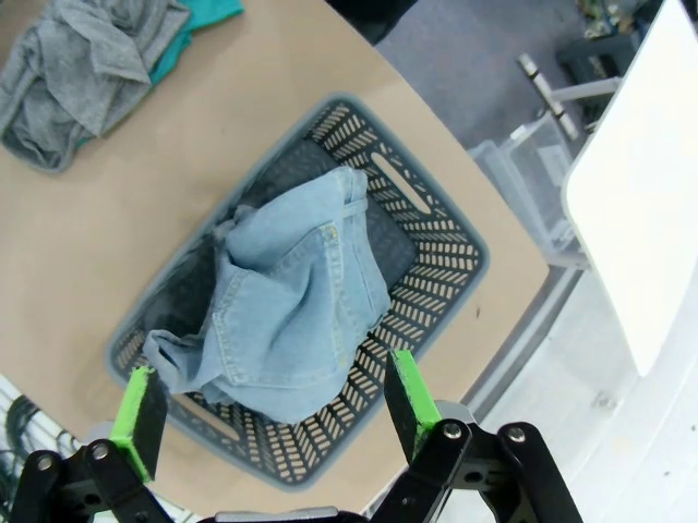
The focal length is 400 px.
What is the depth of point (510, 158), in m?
1.512
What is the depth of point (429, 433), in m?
0.095
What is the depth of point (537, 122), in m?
1.425
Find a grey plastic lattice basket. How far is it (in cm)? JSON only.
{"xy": [430, 255], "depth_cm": 44.4}
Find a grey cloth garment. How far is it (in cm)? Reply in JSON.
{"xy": [73, 76], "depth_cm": 27.9}
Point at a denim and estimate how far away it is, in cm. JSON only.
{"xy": [301, 291], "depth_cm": 30.6}
